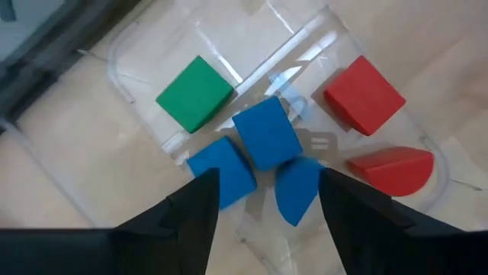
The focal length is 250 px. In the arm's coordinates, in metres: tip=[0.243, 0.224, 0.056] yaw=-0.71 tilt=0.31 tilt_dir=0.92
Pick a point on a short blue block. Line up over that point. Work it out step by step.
Short blue block: at (299, 173)
Going straight down, the gripper lands at: (264, 169)
Error right in the image ≈ 0.020 m
Error up in the image ≈ -0.001 m
Image right, in the arm's axes = (cos(yaw), sin(yaw)) = (cos(-0.71), sin(-0.71)) = (0.758, -0.652)
Image up, in the arm's axes = (-sin(yaw), cos(yaw)) = (0.652, 0.758)
Move = error right × image right + error up × image up = 0.020 × (0.758, -0.652) + (-0.001) × (0.652, 0.758) = (0.015, -0.014) m
Target = tip + move = (0.243, 0.224) + (0.015, -0.014) = (0.258, 0.210) m
Distance to move = √(0.015² + (-0.014)²) = 0.021 m
Lined up already (within 0.02 m)? 0.021 ≥ 0.02, so no
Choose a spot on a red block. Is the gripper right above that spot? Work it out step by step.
Red block: at (363, 98)
Going straight down, the gripper lands at: (264, 169)
Error right in the image ≈ 0.059 m
Error up in the image ≈ 0.042 m
Image right, in the arm's axes = (cos(yaw), sin(yaw)) = (cos(-0.71), sin(-0.71)) = (0.758, -0.652)
Image up, in the arm's axes = (-sin(yaw), cos(yaw)) = (0.652, 0.758)
Move = error right × image right + error up × image up = 0.059 × (0.758, -0.652) + 0.042 × (0.652, 0.758) = (0.072, -0.007) m
Target = tip + move = (0.243, 0.224) + (0.072, -0.007) = (0.315, 0.217) m
Distance to move = √(0.072² + (-0.007)²) = 0.072 m
Lined up (within 0.02 m)? 0.072 ≥ 0.02, so no
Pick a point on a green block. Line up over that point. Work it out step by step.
Green block: at (195, 95)
Going straight down, the gripper lands at: (264, 169)
Error right in the image ≈ -0.042 m
Error up in the image ≈ 0.044 m
Image right, in the arm's axes = (cos(yaw), sin(yaw)) = (cos(-0.71), sin(-0.71)) = (0.758, -0.652)
Image up, in the arm's axes = (-sin(yaw), cos(yaw)) = (0.652, 0.758)
Move = error right × image right + error up × image up = -0.042 × (0.758, -0.652) + 0.044 × (0.652, 0.758) = (-0.003, 0.061) m
Target = tip + move = (0.243, 0.224) + (-0.003, 0.061) = (0.240, 0.285) m
Distance to move = √((-0.003)² + 0.061²) = 0.061 m
Lined up already (within 0.02 m)? 0.061 ≥ 0.02, so no
